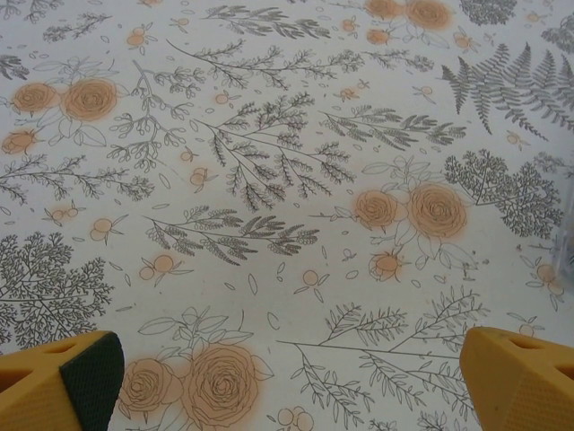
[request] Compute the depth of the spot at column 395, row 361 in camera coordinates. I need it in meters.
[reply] 0.200 m, roughly.
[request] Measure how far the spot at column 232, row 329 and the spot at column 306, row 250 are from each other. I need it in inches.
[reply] I'd say 2.5 in.
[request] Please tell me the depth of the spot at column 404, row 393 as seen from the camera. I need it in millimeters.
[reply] Estimated at 194 mm.
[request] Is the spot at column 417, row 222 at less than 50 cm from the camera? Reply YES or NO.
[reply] YES
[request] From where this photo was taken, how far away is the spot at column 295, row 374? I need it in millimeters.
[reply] It's roughly 195 mm from the lens.
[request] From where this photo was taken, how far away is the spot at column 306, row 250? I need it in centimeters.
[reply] I'd say 22.3 cm.
